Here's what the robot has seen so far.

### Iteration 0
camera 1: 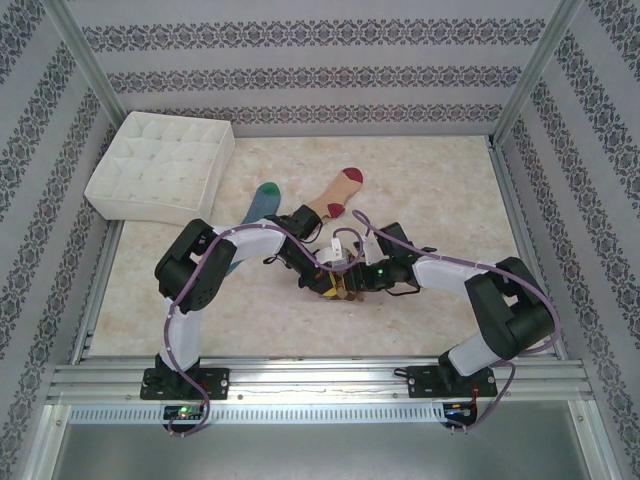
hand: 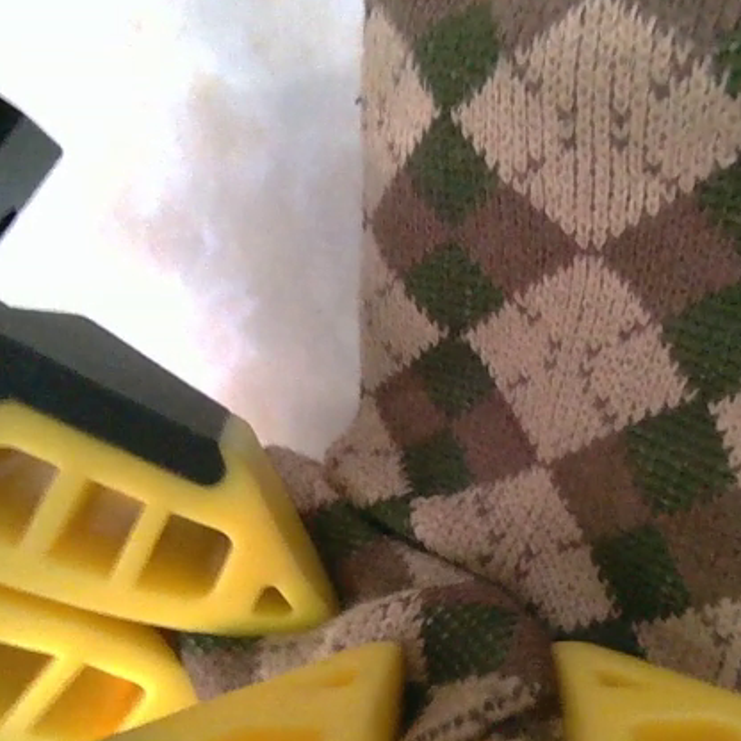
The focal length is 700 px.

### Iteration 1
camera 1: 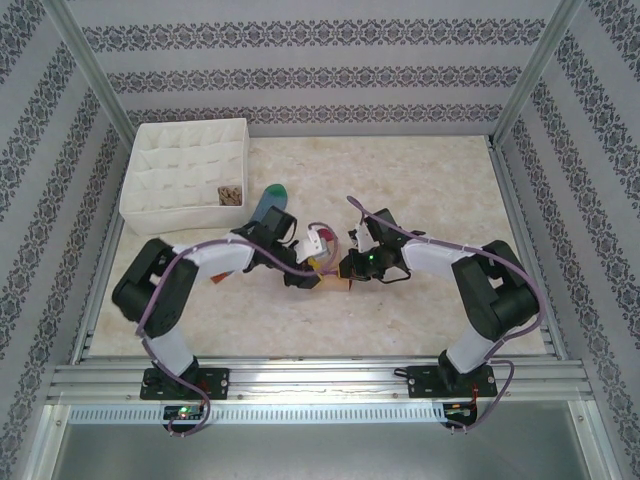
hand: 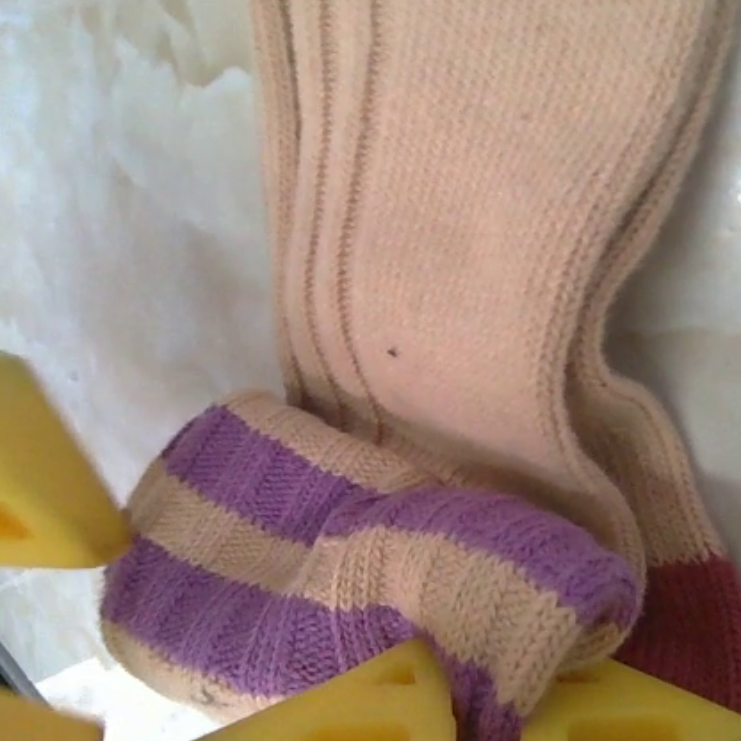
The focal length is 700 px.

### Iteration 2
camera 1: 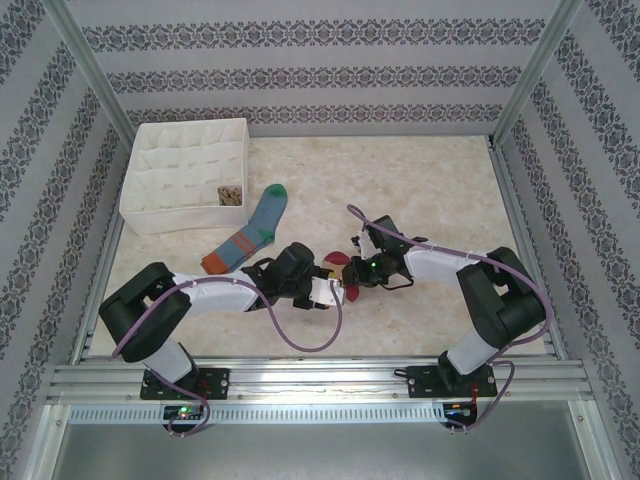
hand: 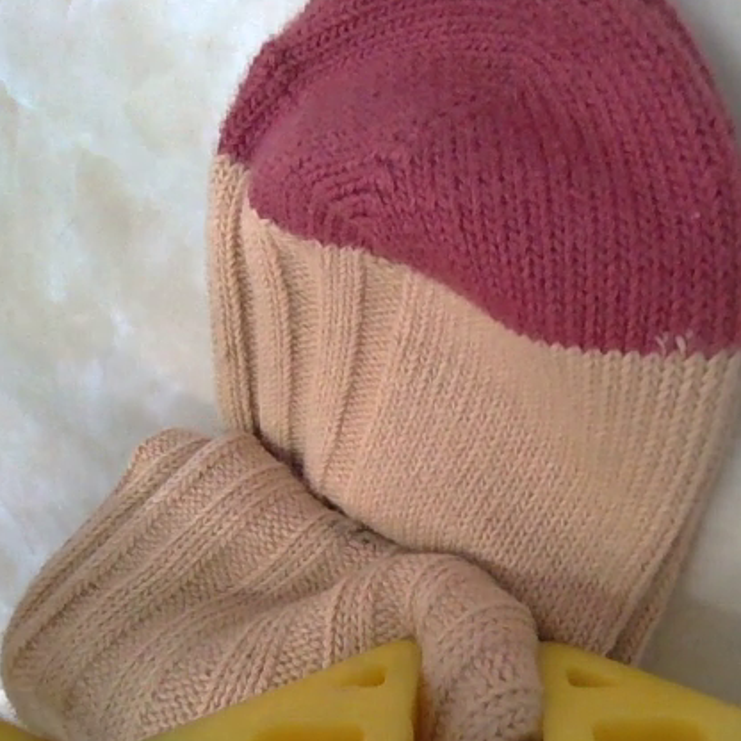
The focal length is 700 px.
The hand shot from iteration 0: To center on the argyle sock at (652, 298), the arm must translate right.
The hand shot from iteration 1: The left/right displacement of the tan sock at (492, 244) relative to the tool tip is two millimetres to the right.
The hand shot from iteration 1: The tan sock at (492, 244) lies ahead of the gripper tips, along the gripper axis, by twenty millimetres.
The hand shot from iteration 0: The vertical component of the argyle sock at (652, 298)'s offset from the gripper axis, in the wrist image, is forty-eight millimetres up.
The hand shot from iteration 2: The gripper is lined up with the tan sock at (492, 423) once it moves two millimetres to the right and thirty-three millimetres up.
